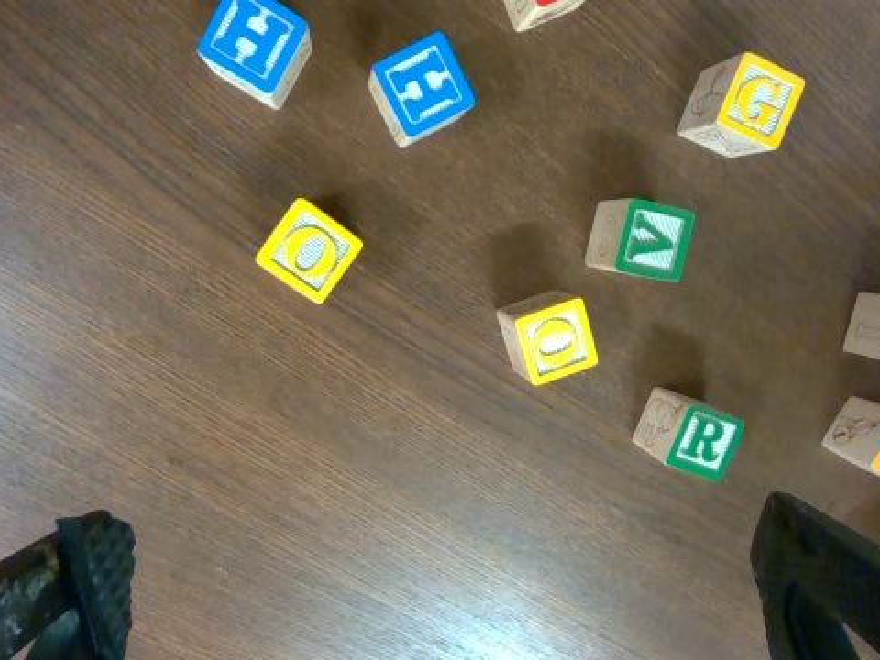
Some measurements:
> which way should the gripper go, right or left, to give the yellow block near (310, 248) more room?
Right
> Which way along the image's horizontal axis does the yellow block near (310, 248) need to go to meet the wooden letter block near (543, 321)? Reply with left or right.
Right
